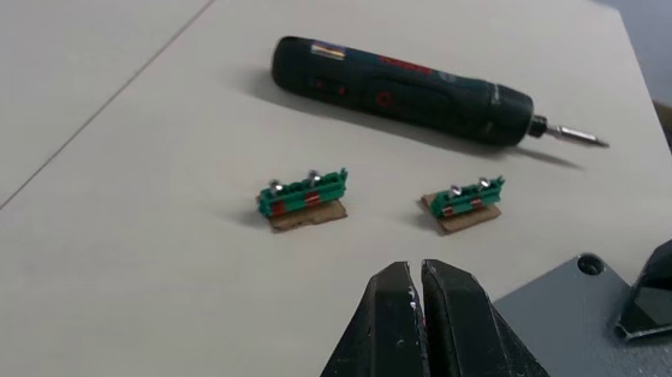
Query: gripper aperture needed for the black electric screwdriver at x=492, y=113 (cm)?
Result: 3.5
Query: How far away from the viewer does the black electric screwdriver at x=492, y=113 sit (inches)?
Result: 12.2
